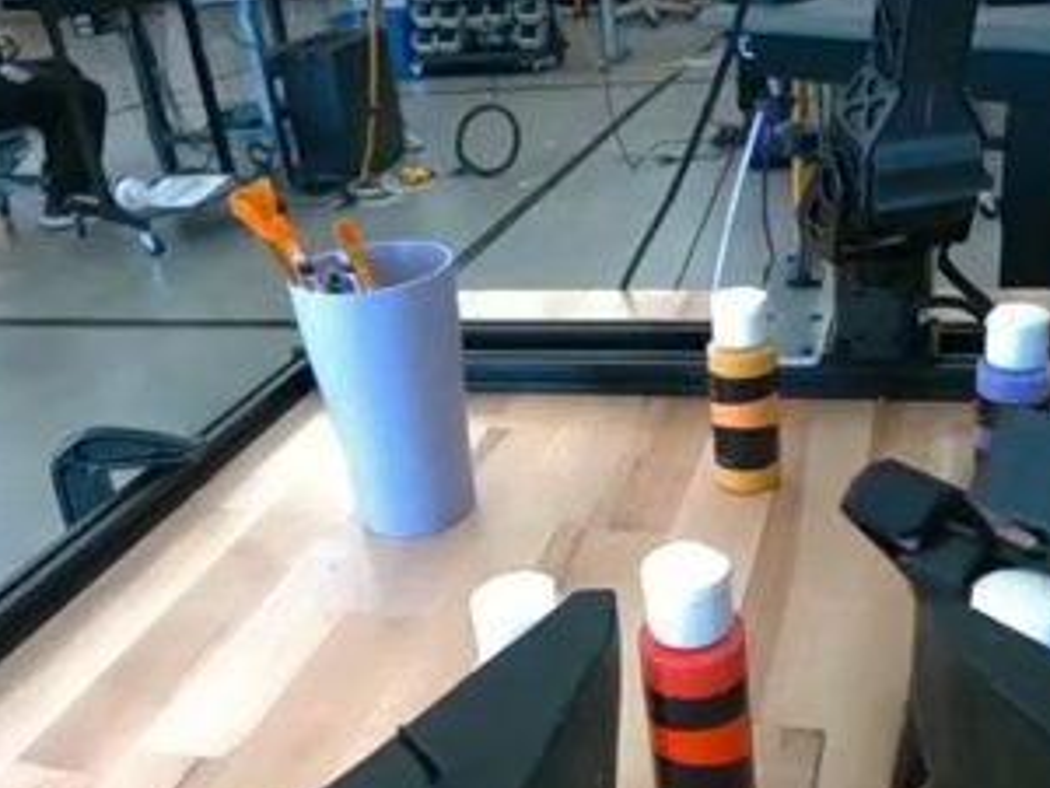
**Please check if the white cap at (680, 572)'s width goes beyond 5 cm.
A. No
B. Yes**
A.

